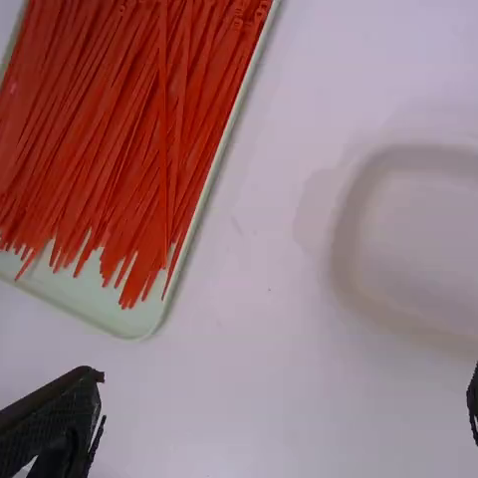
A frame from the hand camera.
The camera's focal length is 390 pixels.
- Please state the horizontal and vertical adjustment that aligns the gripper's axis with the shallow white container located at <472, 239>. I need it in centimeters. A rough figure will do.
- right: 14 centimeters, then down: 5 centimeters
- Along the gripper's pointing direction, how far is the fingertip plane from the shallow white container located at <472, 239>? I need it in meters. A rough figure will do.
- 0.19 meters
